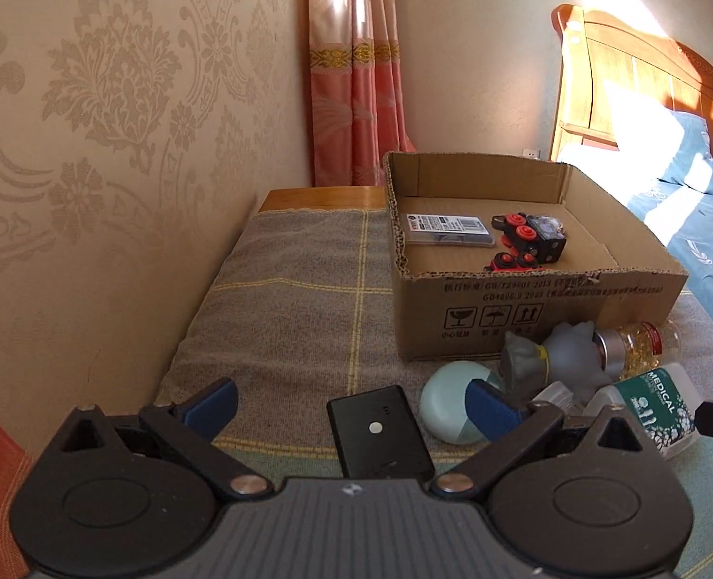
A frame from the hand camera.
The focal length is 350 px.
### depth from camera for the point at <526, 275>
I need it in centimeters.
Roughly 19.2 centimeters.

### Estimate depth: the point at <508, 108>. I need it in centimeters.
Roughly 123.2 centimeters.

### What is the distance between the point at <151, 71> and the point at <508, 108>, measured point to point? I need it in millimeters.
Roughly 1437 millimeters.

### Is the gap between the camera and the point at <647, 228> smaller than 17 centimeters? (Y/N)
N.

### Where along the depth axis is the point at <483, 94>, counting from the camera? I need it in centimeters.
Roughly 120.6 centimeters.

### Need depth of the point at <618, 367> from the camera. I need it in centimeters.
Roughly 18.8 centimeters.

